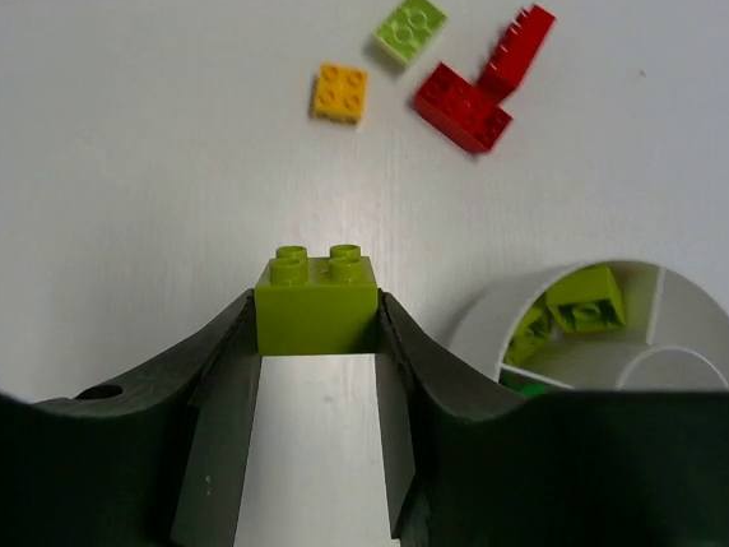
Input: Left or right: which way must the jaws travel to line up with the small red lego at (x=455, y=106)? Reply in plain English.
Output: It's right for the small red lego at (x=455, y=106).
Input: how far from the yellow-orange lego at (x=338, y=101) are the gripper tips right now
Answer in cm. Reply in plain English.
Output: About 20.1 centimetres from the yellow-orange lego at (x=338, y=101).
Input: The square light green lego at (x=412, y=24) vs the yellow-green lego at (x=316, y=304), closer to tool tip? Reply in plain English.
Output: It would be the yellow-green lego.
Input: how far do the fingers have to go forward to get to the small red lego at (x=455, y=106)
Answer in cm. Reply in plain English.
Output: 19.9 centimetres forward.
